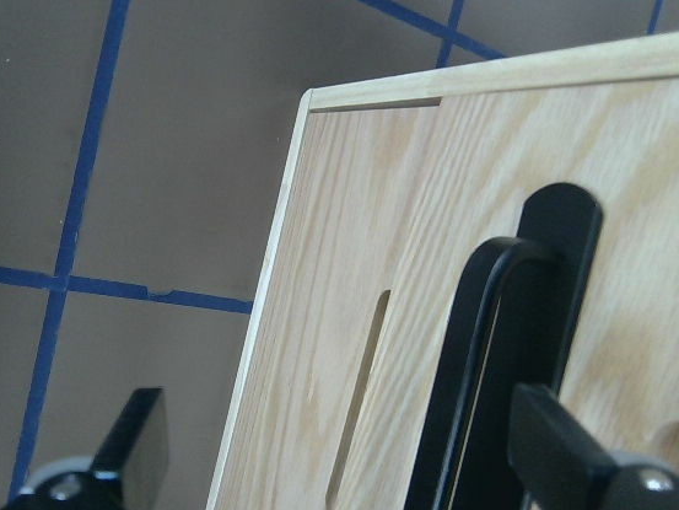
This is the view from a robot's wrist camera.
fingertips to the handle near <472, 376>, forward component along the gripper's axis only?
Roughly 0.014 m
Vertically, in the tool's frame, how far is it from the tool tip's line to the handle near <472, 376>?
0.002 m up
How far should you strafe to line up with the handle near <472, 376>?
0.041 m to the right
